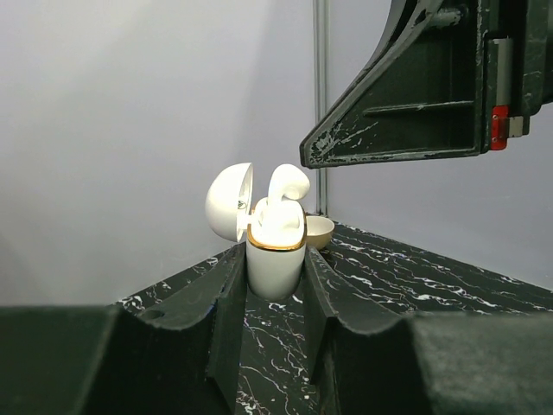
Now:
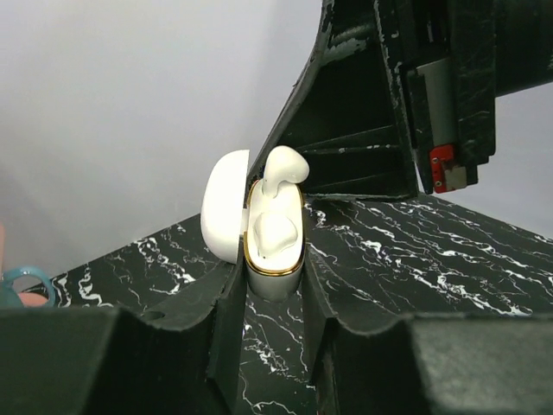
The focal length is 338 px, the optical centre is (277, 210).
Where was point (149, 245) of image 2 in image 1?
[134, 304]
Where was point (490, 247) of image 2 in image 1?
[461, 289]
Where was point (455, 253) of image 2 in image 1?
[429, 297]
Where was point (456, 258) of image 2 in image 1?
[430, 301]
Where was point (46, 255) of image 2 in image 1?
hidden
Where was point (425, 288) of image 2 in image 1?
hidden
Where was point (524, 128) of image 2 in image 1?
[477, 179]
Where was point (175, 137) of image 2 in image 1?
[162, 198]
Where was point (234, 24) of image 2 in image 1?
[216, 98]
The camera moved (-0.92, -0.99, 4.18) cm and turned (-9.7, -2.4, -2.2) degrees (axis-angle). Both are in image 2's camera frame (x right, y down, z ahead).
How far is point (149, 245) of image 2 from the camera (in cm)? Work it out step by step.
Match in image 1: (134, 304)
Lens distortion: small
With the camera's turn undone = (134, 304) rotated by (9.7, 2.4, 2.2) degrees = (152, 239)
Disparity in y = 239 - 245 = -6 px, too small to triangulate
Depth by eye ≈ 69.7 cm
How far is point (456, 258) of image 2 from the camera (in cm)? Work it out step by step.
Match in image 1: (430, 301)
Lens distortion: small
With the camera's turn undone = (430, 301) rotated by (9.7, 2.4, 2.2) degrees = (440, 249)
Disparity in x = 440 - 456 = -16 px
Pixels from centre = 440 - 277 = 163 px
Depth = (focal length × move right - pixels from centre × move ahead) / disparity = (338 × (-0.92) - 163 × 4.18) / (-16) = (-310.96 - 681.34) / (-16) = -992.3 / (-16) = 62.0 cm
